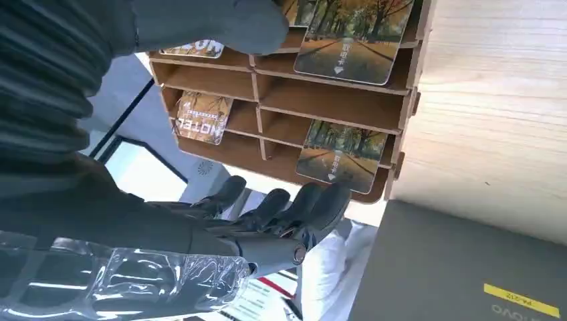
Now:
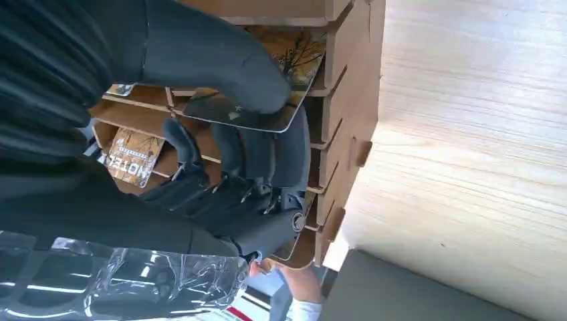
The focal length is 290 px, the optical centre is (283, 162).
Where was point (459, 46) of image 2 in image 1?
out of view
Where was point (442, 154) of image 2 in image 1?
[491, 86]
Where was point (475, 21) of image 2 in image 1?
out of view
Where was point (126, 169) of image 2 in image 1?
[197, 129]
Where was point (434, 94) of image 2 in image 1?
[486, 23]
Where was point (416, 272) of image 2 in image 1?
[458, 216]
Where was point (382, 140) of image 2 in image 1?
[431, 81]
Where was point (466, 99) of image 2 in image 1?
[521, 23]
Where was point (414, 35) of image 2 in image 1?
out of view
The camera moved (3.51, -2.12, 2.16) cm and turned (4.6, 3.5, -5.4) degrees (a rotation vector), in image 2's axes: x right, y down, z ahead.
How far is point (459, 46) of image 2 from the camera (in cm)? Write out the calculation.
In image 1: out of view, so can't triangulate
Depth ≈ 15.5 cm
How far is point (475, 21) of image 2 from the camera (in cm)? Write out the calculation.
In image 1: out of view, so can't triangulate
Depth ≈ 14.2 cm
